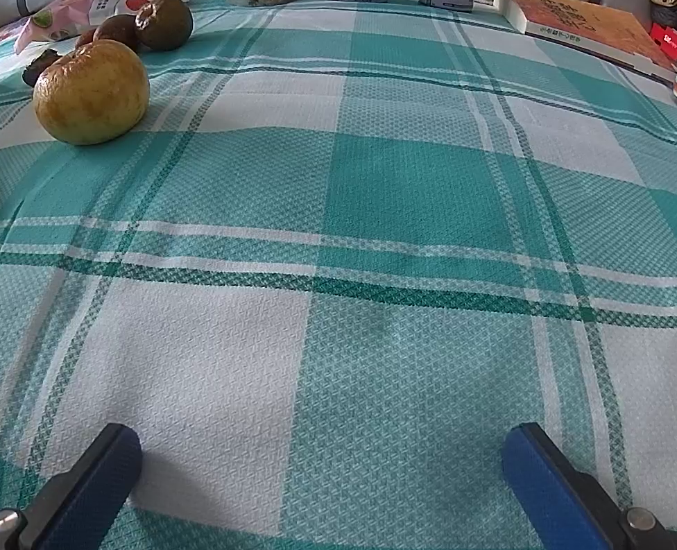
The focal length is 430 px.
(1) what is distance between the surface at <322, 127> and the book seen at <585, 20>
Use cm. Answer in JSON.
Solution: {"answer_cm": 41.1}
(2) When you look at this photo, can you tell me which of the two, the book seen at <585, 20> or the surface at <322, 127>, is positioned farther away from the camera that took it? Answer in JSON.
Solution: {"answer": "book seen at <585, 20>"}
(3) depth of the surface at <426, 195>
Use cm. Answer in JSON.
Solution: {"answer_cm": 17.3}
(4) the surface at <629, 545> or the surface at <218, 183> nearer to camera
Answer in JSON.
Solution: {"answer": "surface at <629, 545>"}
(5) I need the actual distance from the surface at <273, 261> to the surface at <218, 183>, not the on-screen one. Use cm. Answer in JSON.
Solution: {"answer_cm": 5.1}
(6) Camera-to-surface at <58, 170> range? Use cm. Answer in JSON.
Solution: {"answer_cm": 18.6}
